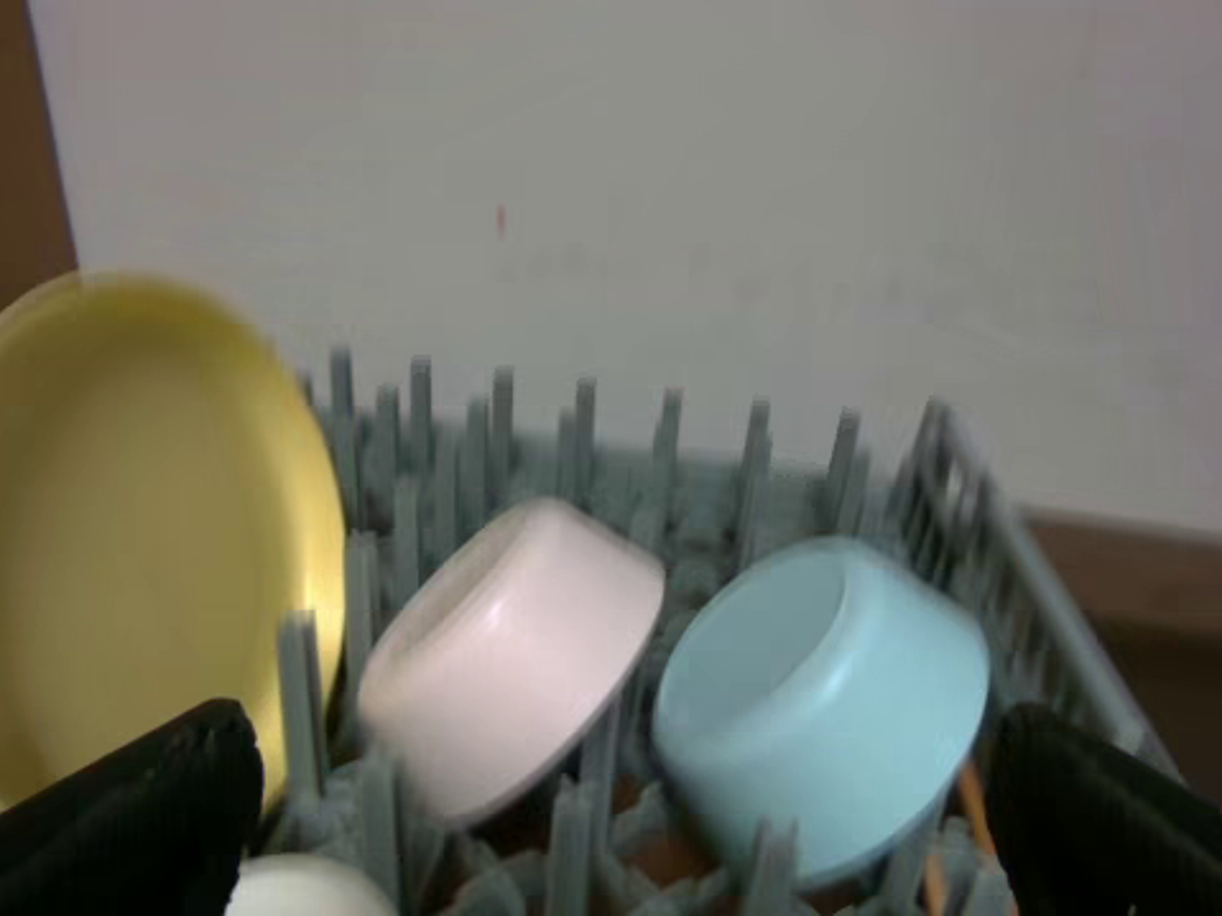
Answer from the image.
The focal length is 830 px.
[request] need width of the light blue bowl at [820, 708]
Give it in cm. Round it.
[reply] 11
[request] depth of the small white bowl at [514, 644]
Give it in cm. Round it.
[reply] 25
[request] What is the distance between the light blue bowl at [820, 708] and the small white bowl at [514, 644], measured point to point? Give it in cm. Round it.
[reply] 9
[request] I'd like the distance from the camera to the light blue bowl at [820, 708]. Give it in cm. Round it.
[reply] 24
